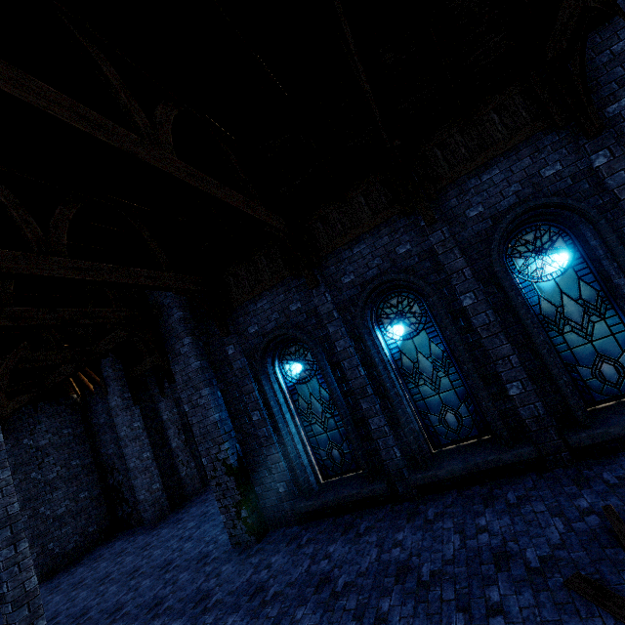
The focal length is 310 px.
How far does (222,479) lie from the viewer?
8.41 metres

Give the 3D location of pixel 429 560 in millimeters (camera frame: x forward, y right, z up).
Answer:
(4973, 1857, -3939)

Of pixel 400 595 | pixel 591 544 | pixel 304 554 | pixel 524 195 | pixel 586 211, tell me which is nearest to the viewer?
pixel 591 544

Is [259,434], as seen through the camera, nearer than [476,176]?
No

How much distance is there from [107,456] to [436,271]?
17551 mm

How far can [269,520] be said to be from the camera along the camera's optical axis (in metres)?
8.41

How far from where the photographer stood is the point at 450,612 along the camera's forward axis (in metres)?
3.95

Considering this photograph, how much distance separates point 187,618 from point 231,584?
94cm

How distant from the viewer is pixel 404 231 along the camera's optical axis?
23.0 feet

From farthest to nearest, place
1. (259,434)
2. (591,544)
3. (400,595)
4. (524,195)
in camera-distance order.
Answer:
(259,434) → (524,195) → (400,595) → (591,544)

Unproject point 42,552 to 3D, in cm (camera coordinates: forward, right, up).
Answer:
(1281, -1107, -983)

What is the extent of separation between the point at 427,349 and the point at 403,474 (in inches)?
111

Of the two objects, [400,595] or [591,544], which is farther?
[400,595]

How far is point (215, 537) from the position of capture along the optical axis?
952cm

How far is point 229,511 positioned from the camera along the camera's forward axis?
830cm

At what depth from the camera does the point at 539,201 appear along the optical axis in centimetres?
579

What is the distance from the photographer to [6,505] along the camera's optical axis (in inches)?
277

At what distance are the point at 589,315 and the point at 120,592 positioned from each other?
43.7ft

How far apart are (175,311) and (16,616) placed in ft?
23.6

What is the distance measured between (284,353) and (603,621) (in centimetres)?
693

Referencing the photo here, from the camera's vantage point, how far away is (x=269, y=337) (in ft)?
26.5

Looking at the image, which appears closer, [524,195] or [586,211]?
[586,211]

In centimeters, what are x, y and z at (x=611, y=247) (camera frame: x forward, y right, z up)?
(545, 522, 113)
